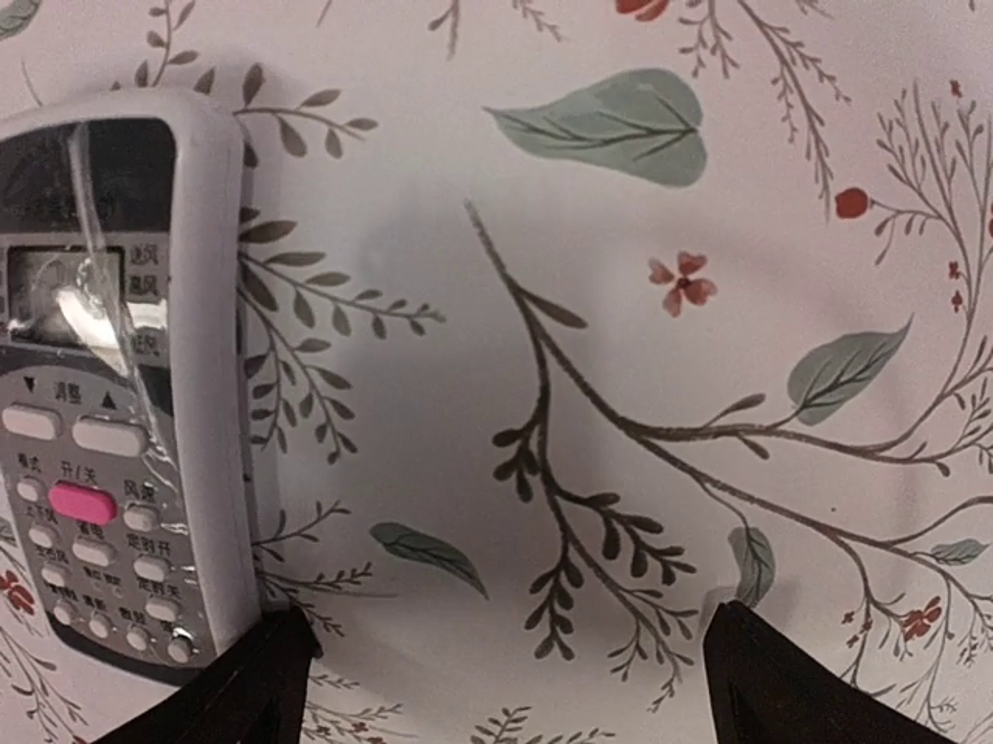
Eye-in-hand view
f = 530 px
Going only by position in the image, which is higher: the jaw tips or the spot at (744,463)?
The spot at (744,463)
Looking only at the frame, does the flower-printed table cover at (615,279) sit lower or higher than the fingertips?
Higher
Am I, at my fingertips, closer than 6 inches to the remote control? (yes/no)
Yes
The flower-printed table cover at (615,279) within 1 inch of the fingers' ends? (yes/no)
No
